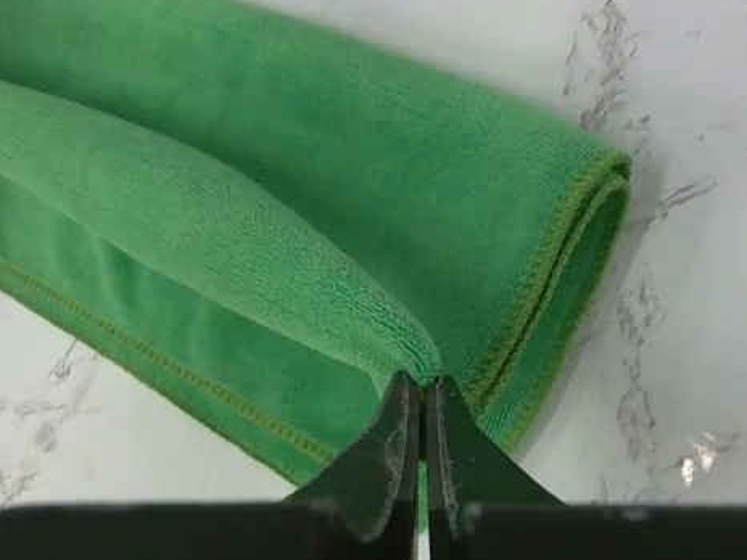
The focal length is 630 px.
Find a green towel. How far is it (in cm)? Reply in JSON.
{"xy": [269, 211], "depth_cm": 18.4}
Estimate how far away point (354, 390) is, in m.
0.221
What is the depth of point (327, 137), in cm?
22.3
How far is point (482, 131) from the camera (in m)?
0.202
